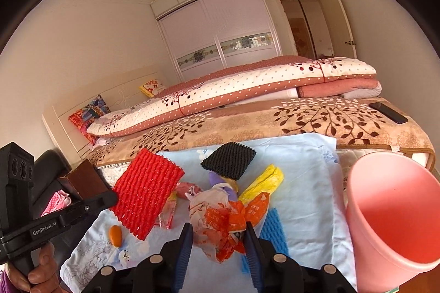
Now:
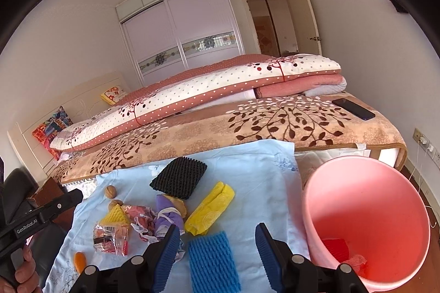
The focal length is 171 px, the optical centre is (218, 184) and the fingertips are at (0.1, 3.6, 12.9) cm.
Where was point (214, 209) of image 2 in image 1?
[266, 188]
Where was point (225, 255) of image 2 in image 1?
[276, 230]
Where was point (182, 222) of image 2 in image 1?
[236, 197]
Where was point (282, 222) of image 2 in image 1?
[329, 204]
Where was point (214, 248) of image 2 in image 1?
[265, 223]
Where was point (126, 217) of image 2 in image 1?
[173, 193]
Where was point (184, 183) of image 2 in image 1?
[236, 165]
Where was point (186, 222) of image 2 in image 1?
[239, 197]
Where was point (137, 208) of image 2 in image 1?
[187, 184]
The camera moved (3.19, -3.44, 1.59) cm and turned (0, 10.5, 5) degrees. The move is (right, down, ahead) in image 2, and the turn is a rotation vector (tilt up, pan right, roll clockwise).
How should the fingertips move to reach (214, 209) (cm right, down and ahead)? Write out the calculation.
Same point in image 1: (266, 188)
Lens distortion: small
With the camera's turn undone = (266, 188) rotated by (0, -10.5, -5) degrees = (234, 185)
Parallax in y = 185 − 209 = -24 px
Pixels from centre = 185 − 184 = 1 px
Depth = (focal length × move down − pixels from centre × move ahead) ÷ parallax = (171 × (-3.44) − 1 × 1.59) ÷ (-24) = (-588.24 − 1.59) ÷ (-24) = -589.83 ÷ (-24) = 24.6 cm
Right of the camera = (x − centre x) × depth ÷ focal length = (214 − 218) × 24.6 ÷ 171 = -0.6 cm
Down from the camera = (y − centre y) × depth ÷ focal length = (209 − 184) × 24.6 ÷ 171 = 3.6 cm
From the fingertips = (right, down, depth) − fingertips = (-0.6, 3.6, 24.6) − (0.1, 3.6, 12.9) = (-0.7, 0.0, 11.7) cm
Would the fingertips close on that exact spot? no
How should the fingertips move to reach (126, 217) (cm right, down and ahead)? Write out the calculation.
Same point in image 1: (173, 193)
Lens distortion: too large to triangulate
Estimated depth ≈ 27.9 cm
Right of the camera ≈ -17.1 cm
Down from the camera ≈ 6.2 cm
From the fingertips = (right, down, depth) − fingertips = (-17.1, 6.2, 27.9) − (0.1, 3.6, 12.9) = (-17.2, 2.6, 15.0) cm
Would the fingertips close on that exact spot? no
